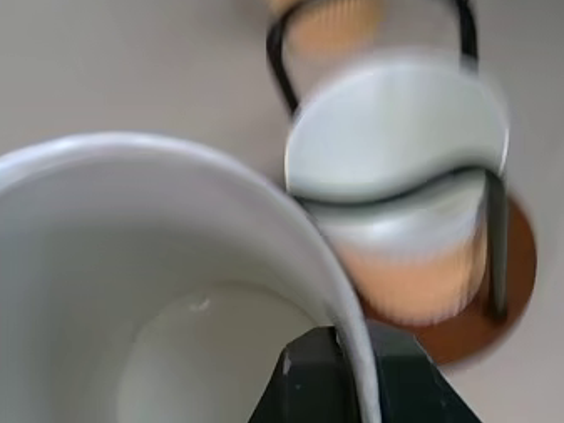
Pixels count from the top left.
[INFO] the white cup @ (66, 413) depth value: 122 mm.
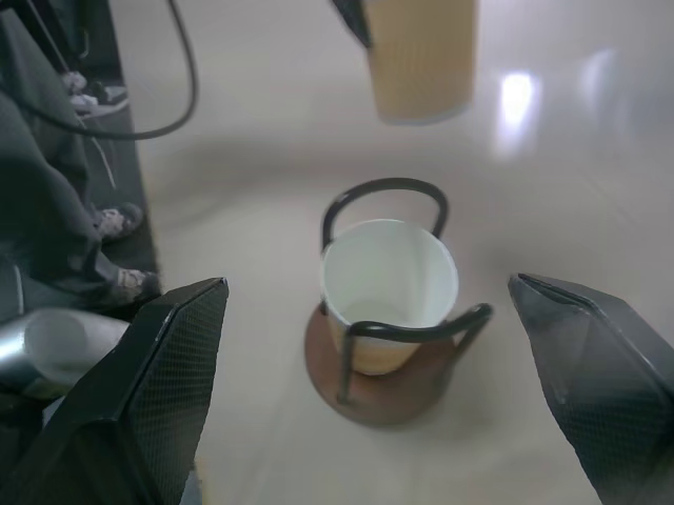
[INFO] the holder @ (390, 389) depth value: 275 mm.
